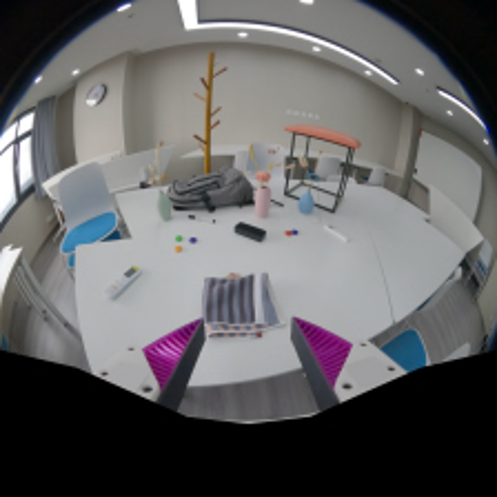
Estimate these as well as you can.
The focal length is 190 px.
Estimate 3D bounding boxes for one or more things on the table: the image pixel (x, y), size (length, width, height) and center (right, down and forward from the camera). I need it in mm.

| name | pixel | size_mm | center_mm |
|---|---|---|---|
| striped folded cloth | [242, 307] | [209, 181, 41] | [-22, 156, 524] |

